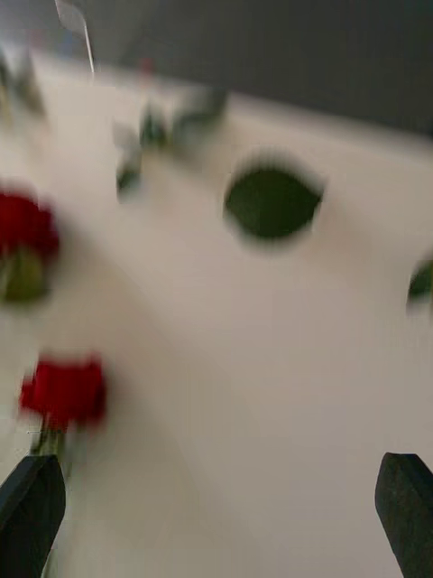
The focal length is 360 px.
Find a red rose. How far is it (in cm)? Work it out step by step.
Position in the image: (60, 396)
Edge pixels: (21, 394), (104, 393)
Size in pixels = √((104 − 21)² + (394 − 393)²) = 83 px
Physical size ≈ 8.1 cm
Depth = focal length × physical size ÷ size in pixels = 360 × 8.1 ÷ 83 = 35.1 cm
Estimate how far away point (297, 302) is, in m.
0.348
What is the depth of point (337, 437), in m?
0.323
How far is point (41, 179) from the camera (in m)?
0.440
